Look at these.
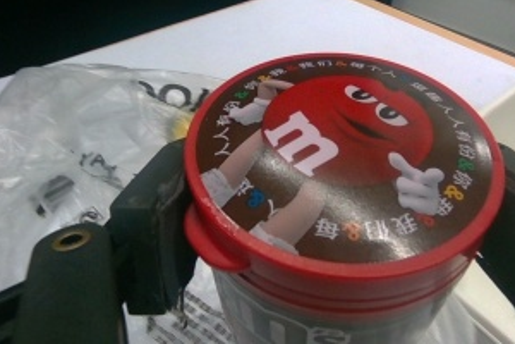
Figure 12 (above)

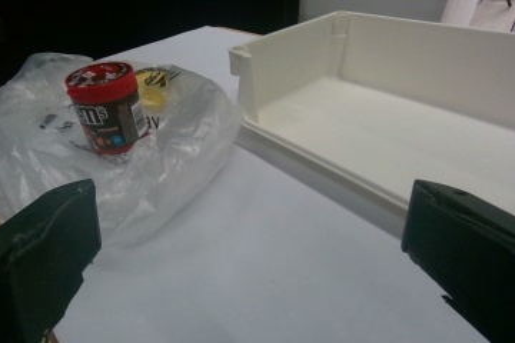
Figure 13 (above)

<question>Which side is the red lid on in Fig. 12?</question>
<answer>right</answer>
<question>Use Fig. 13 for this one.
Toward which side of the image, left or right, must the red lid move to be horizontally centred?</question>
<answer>right</answer>
